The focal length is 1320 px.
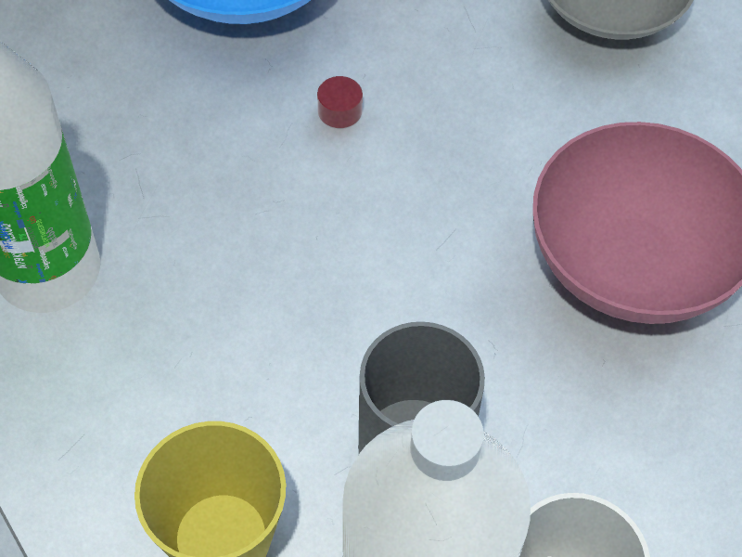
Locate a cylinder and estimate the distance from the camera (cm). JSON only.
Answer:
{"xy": [339, 101], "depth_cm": 100.7}

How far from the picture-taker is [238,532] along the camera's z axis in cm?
84.6

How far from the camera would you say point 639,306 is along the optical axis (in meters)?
0.936

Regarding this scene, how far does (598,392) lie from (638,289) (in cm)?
8.8

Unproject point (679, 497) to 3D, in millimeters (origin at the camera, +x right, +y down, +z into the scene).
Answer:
(203, 144, 868)

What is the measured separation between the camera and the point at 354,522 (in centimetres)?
60.3

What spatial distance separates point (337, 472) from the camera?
0.873 meters

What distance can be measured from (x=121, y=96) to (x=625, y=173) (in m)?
0.395

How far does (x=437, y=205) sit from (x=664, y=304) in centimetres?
18.2

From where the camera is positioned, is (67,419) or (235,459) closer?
(235,459)

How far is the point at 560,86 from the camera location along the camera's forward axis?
41.21 inches

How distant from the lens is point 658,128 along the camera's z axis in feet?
3.133

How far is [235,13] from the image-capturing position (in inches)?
39.86

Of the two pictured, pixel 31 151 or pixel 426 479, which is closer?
pixel 426 479

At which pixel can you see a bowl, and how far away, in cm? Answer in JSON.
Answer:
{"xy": [642, 221], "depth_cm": 97.6}

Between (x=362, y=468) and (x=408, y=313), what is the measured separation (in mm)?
334

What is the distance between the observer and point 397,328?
808 mm

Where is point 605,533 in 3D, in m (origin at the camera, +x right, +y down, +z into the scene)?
(0.139, 0.151, 0.783)

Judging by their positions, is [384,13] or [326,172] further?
[384,13]
